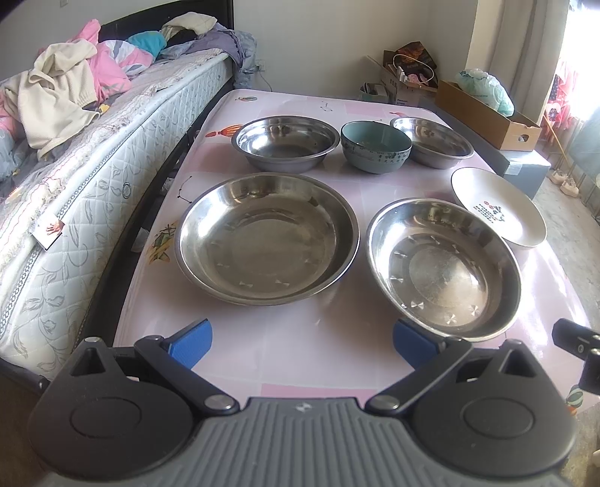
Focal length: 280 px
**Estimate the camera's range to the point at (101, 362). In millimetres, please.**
66 mm.

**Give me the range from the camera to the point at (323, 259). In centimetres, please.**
29.6 cm.

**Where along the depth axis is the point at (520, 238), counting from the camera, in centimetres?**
33.2 cm.

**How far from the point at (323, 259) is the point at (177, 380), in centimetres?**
23.9 cm.

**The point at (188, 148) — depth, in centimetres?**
99.2 cm.

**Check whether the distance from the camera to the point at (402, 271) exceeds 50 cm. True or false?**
False.

